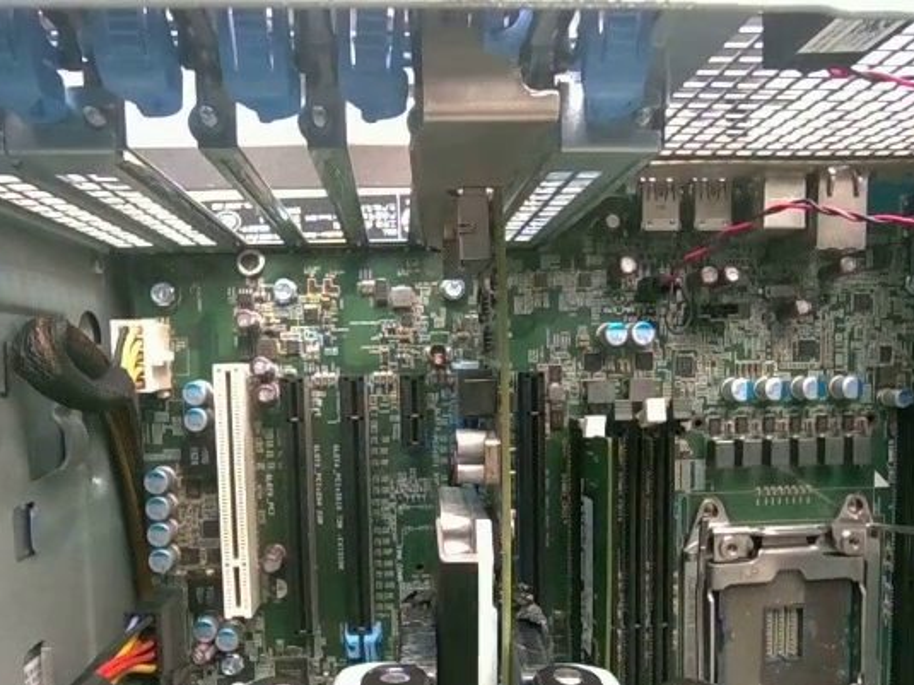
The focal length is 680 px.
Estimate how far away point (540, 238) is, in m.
0.222
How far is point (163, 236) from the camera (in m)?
0.201
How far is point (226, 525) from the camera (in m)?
0.225
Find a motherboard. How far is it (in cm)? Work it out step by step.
Location: (704, 414)
Edge pixels: (143, 430), (895, 484)
Span in pixels = √((895 − 143)² + (484 − 430)²) = 754 px
True span ≈ 27.5 cm
Depth = focal length × true span / span in pixels = 680 × 27.5 / 754 = 24.8 cm
